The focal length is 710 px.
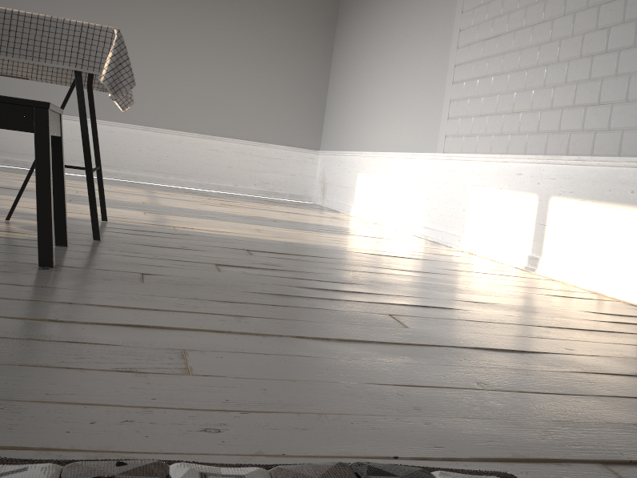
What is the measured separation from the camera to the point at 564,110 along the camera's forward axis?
344cm

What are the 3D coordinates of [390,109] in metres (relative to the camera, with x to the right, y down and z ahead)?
(0.61, -1.10, 5.93)

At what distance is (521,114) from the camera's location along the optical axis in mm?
3834

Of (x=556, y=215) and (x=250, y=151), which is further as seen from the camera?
(x=250, y=151)

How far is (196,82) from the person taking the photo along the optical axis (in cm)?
759

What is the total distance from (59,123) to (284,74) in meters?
5.74

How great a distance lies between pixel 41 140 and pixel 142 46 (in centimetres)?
582

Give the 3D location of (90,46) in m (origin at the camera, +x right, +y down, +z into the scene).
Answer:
(-0.82, -0.69, 2.51)

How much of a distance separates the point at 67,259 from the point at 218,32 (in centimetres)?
589

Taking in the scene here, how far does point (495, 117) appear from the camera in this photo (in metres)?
4.10

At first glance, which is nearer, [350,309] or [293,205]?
[350,309]

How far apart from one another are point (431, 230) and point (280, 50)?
376 centimetres

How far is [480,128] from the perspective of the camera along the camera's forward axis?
427 centimetres

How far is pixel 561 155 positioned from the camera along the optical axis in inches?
136

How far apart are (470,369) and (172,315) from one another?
0.67 m

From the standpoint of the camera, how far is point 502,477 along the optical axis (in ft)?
3.02

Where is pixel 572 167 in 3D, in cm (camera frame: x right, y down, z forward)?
(122, -34, 338)

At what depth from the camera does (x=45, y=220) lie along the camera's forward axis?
6.48ft

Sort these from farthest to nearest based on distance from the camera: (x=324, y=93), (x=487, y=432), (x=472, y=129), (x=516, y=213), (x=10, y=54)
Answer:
(x=324, y=93), (x=472, y=129), (x=516, y=213), (x=10, y=54), (x=487, y=432)

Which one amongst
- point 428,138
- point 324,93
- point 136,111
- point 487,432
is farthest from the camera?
point 324,93

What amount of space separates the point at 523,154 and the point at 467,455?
9.87ft

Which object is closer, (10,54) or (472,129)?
(10,54)

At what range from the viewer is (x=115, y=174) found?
7.49 m
